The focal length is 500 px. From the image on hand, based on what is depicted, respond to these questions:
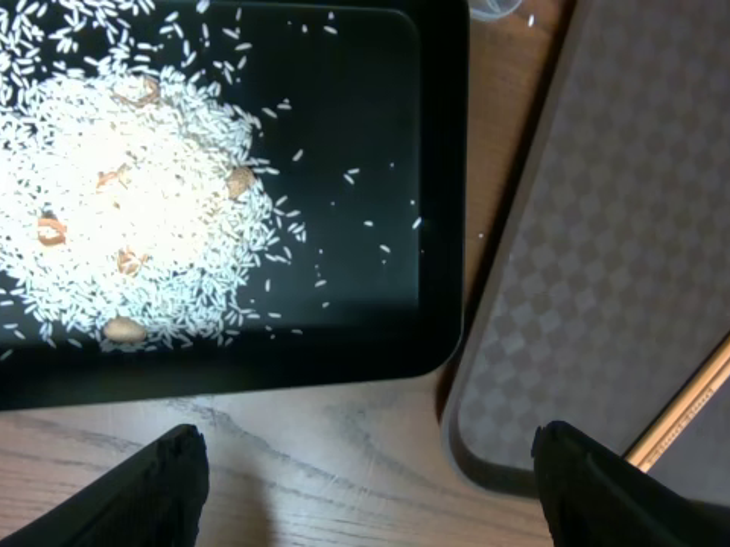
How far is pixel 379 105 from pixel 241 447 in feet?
0.642

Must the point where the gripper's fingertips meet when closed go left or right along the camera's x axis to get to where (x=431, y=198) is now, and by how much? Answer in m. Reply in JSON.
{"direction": "right", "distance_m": 0.034}

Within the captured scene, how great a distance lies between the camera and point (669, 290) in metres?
0.296

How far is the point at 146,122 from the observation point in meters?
0.230

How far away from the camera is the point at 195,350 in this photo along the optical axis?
252 mm

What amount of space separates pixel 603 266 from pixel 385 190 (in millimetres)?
137

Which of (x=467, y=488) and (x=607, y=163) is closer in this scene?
(x=607, y=163)

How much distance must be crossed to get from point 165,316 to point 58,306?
0.161ft

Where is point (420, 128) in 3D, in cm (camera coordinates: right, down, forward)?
(2.8, -7.4, 25.2)

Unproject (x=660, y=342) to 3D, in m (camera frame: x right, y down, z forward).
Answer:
(0.182, 0.043, 0.301)

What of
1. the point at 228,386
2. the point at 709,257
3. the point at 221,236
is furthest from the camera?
the point at 709,257

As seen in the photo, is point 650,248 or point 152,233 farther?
point 650,248

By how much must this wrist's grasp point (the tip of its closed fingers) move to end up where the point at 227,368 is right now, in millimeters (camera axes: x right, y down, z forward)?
(-67, 13, 149)

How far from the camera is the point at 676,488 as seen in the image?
0.323m

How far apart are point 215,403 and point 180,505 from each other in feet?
0.607

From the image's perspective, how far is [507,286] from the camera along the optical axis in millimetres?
277

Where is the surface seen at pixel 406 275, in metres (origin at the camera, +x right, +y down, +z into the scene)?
(0.022, 0.001, 0.266)

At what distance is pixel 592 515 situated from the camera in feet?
0.210

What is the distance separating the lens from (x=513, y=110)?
0.263m

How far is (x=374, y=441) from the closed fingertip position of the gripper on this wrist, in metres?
0.198

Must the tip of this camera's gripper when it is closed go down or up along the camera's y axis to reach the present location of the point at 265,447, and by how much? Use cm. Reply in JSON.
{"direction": "down", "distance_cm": 6.2}

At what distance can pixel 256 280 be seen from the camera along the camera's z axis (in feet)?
0.827

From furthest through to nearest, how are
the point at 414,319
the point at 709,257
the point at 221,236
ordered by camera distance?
1. the point at 709,257
2. the point at 414,319
3. the point at 221,236

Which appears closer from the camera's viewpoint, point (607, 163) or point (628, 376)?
point (607, 163)

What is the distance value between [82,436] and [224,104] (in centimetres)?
18.3

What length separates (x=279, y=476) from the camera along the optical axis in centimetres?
27.6

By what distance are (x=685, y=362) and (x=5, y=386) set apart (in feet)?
1.231
